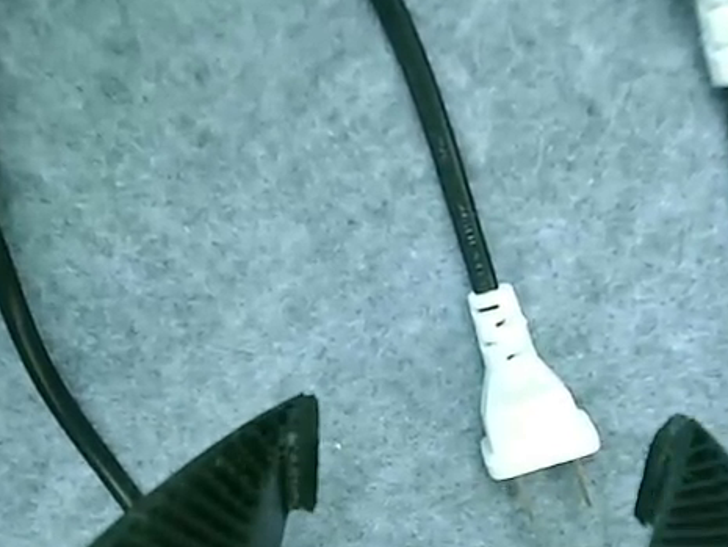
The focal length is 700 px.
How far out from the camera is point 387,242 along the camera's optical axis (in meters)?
0.150

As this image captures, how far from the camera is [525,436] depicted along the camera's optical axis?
5.81 inches

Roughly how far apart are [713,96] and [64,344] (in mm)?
146

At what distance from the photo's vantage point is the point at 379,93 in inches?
5.57

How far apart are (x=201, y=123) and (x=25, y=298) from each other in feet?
0.179

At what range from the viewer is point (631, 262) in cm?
14.8

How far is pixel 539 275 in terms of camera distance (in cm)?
15.0

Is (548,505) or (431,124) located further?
(548,505)

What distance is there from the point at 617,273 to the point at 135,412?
0.113 meters

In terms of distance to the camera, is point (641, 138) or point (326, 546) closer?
point (641, 138)

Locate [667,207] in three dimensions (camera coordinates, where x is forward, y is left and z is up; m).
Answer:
(0.145, -0.062, 0.013)

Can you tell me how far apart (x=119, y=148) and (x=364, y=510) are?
0.326ft

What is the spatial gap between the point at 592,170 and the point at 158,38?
0.090 metres

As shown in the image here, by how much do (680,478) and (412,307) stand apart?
0.068 metres

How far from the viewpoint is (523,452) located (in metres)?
0.147

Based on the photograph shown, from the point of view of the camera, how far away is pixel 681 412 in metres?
0.157

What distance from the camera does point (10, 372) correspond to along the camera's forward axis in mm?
163

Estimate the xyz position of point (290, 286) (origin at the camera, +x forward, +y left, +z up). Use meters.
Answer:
(0.154, 0.016, -0.003)

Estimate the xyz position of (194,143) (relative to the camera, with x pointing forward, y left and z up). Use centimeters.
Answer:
(14.6, 3.5, 2.7)

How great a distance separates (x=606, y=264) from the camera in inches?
5.85
